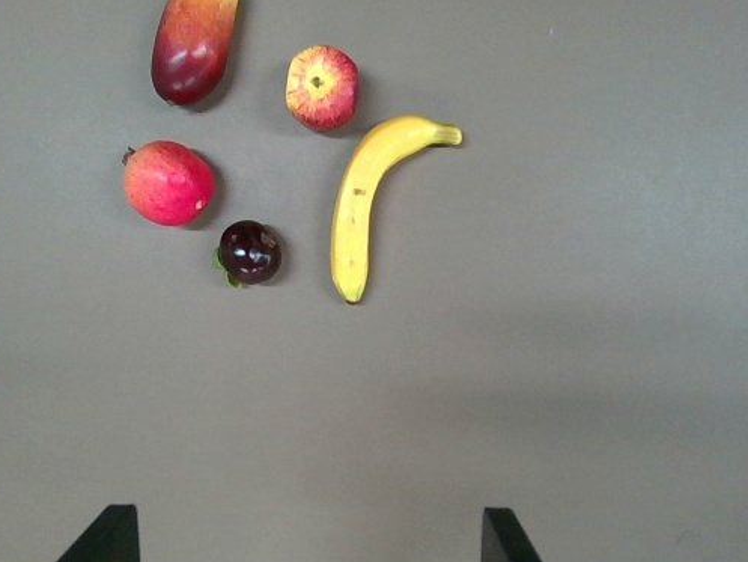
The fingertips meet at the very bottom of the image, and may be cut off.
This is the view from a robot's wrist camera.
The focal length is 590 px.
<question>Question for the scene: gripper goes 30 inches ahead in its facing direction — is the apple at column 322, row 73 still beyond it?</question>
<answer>No</answer>
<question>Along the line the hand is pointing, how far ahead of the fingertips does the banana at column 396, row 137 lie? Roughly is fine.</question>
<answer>Around 0.39 metres</answer>
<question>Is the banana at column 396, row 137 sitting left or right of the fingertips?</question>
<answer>Right</answer>
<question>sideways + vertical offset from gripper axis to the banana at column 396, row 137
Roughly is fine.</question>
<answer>0.06 metres to the right, 0.19 metres up</answer>
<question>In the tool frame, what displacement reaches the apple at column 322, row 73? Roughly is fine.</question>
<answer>0.01 metres to the left, 0.24 metres up, 0.36 metres forward</answer>
